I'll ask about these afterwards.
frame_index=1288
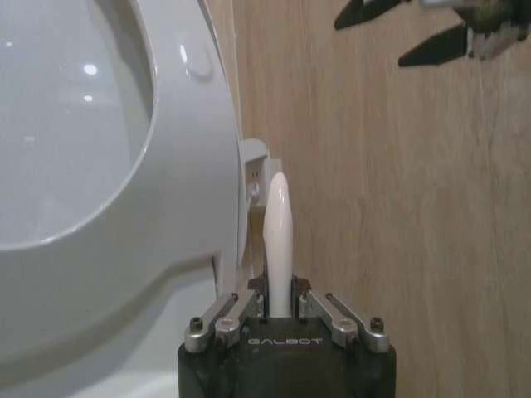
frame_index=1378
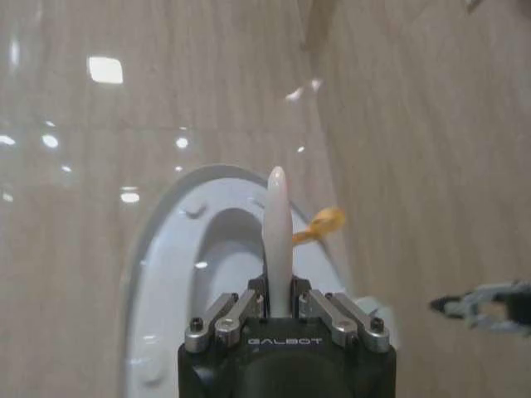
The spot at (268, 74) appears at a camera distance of 43.0 inches.
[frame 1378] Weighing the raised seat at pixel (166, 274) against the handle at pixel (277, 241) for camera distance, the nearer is the handle.
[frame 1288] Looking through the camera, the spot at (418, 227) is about 16.5 inches away.
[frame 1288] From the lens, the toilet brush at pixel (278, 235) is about 7.3 inches away.
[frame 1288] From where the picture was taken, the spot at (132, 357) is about 9.8 inches away.
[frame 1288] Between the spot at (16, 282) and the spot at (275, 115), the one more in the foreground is the spot at (16, 282).
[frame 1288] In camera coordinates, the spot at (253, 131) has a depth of 28.3 inches.
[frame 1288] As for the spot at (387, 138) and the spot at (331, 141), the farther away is the spot at (331, 141).
